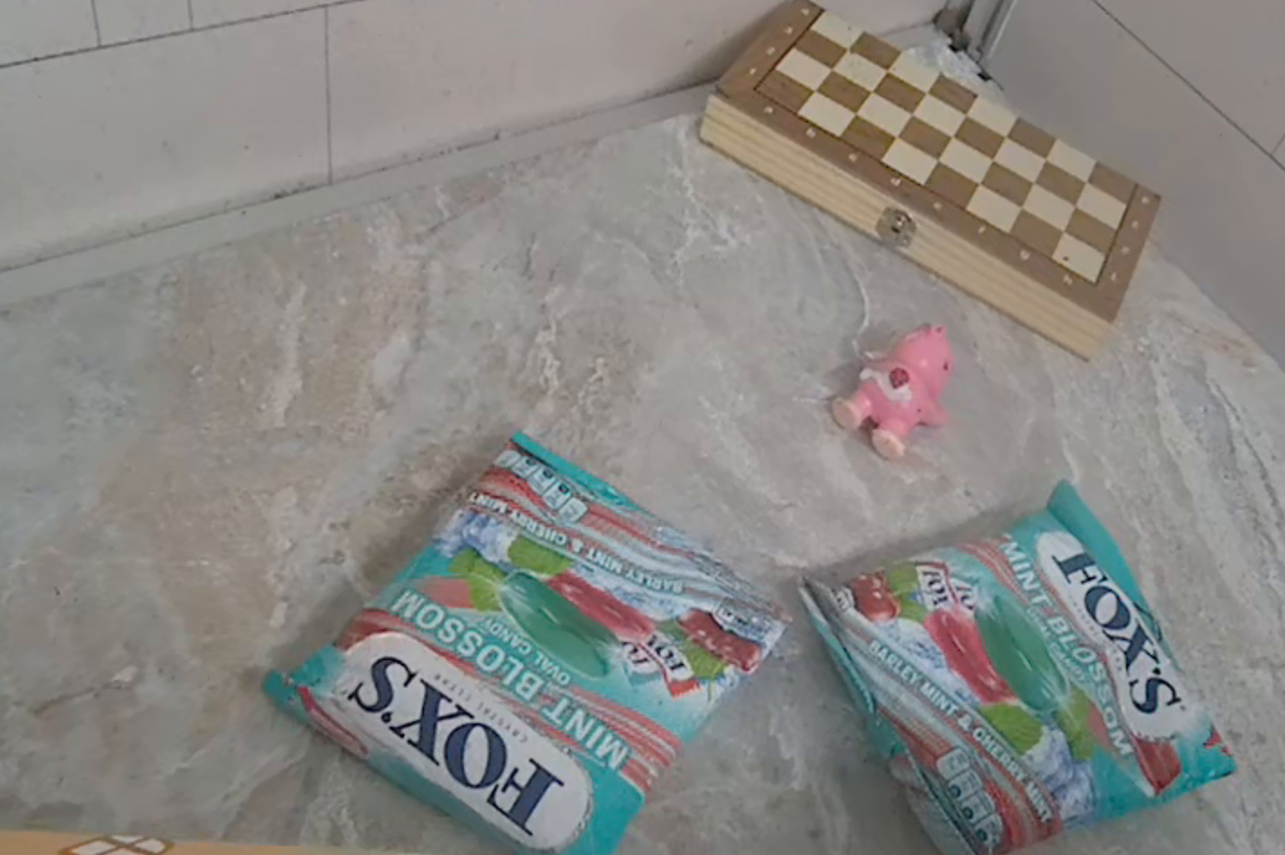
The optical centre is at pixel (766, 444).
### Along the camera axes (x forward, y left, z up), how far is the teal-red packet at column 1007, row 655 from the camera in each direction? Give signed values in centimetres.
(48.3, -11.7, -5.0)

